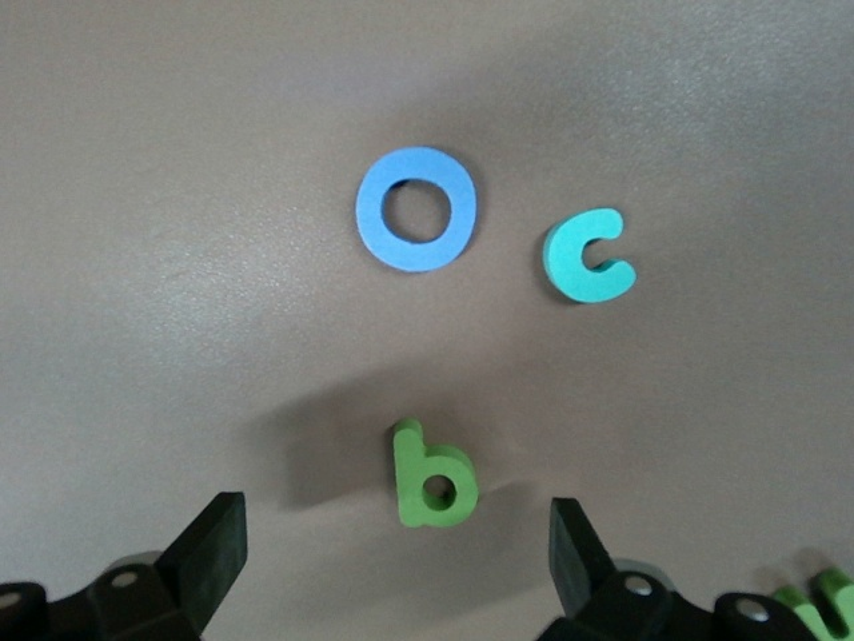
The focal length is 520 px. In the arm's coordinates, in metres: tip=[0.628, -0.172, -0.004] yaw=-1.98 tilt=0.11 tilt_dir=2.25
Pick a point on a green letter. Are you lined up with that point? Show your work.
Green letter: at (419, 461)
Where the gripper would land: (399, 516)
Error right in the image ≈ 0.008 m
Error up in the image ≈ 0.023 m
Image right, in the arm's axes = (cos(yaw), sin(yaw)) = (cos(-1.98), sin(-1.98)) = (-0.398, -0.917)
Image up, in the arm's axes = (-sin(yaw), cos(yaw)) = (0.917, -0.398)
Move = error right × image right + error up × image up = 0.008 × (-0.398, -0.917) + 0.023 × (0.917, -0.398) = (0.018, -0.016) m
Target = tip + move = (0.628, -0.172) + (0.018, -0.016) = (0.646, -0.188) m
Length of the move = √(0.018² + (-0.016)²) = 0.024 m
Lined up (within 0.02 m)? 0.024 ≥ 0.02, so no
